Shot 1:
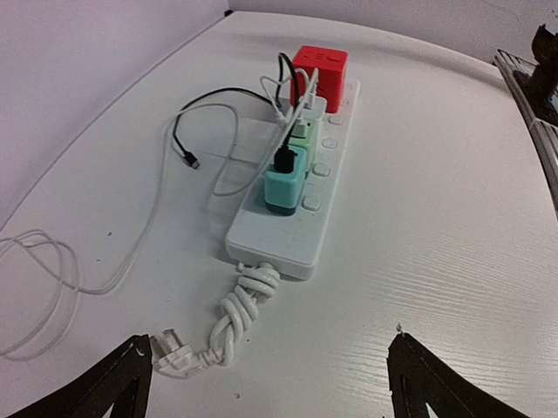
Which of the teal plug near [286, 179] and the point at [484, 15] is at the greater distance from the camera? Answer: the point at [484, 15]
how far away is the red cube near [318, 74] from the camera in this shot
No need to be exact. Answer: 306 mm
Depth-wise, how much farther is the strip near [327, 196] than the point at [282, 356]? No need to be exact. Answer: 58 mm
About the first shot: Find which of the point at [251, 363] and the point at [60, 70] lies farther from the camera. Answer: the point at [60, 70]
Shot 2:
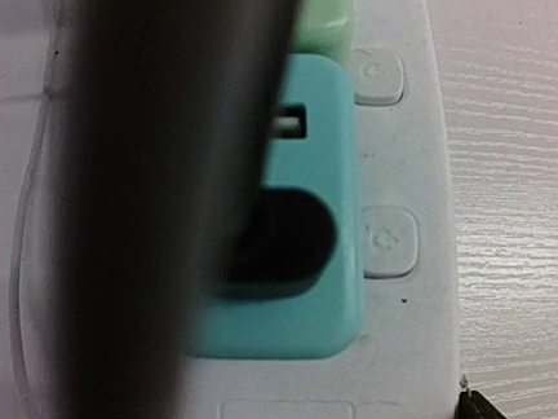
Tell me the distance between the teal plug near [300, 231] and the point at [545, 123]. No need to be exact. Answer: 109 mm
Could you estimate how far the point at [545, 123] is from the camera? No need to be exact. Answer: 133 mm
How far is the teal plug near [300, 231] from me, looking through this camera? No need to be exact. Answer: 83 mm
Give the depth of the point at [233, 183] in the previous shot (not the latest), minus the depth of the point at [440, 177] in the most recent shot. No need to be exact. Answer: 220 mm
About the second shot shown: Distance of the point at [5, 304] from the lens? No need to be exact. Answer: 127 mm
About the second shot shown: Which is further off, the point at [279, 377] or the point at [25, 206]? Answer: the point at [25, 206]
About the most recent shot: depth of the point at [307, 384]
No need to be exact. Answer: 90 mm
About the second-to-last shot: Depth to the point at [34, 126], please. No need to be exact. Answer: 326 mm
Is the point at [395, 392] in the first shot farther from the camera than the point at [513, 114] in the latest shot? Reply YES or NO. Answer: NO
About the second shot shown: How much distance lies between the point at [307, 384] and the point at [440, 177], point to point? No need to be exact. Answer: 57 mm
